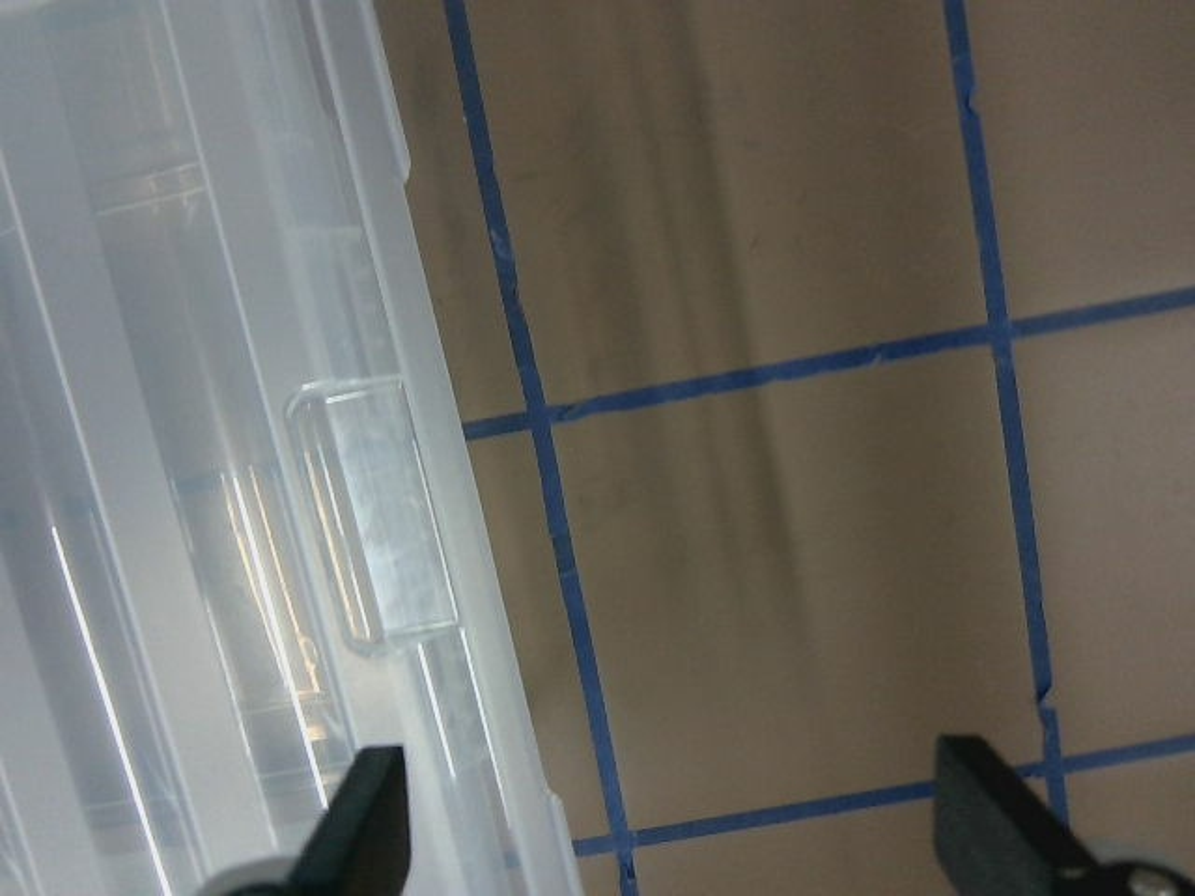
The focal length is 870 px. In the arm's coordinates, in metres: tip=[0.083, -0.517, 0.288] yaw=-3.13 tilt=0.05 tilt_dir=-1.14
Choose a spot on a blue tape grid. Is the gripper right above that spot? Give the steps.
Blue tape grid: at (1001, 331)
Spot straight below the gripper: (637, 521)
Gap right in the image ≈ 0.185 m
Gap up in the image ≈ 0.094 m
Image right, in the arm's axes = (cos(yaw), sin(yaw)) = (cos(-3.13), sin(-3.13)) = (-1.000, -0.012)
Image up, in the arm's axes = (-sin(yaw), cos(yaw)) = (0.012, -1.000)
Move = gap right × image right + gap up × image up = 0.185 × (-1.000, -0.012) + 0.094 × (0.012, -1.000) = (-0.184, -0.096) m
New position = tip + move = (0.083, -0.517) + (-0.184, -0.096) = (-0.101, -0.613) m
Distance to move = √((-0.184)² + (-0.096)²) = 0.208 m
Lined up (within 0.02 m)? 0.208 ≥ 0.02, so no
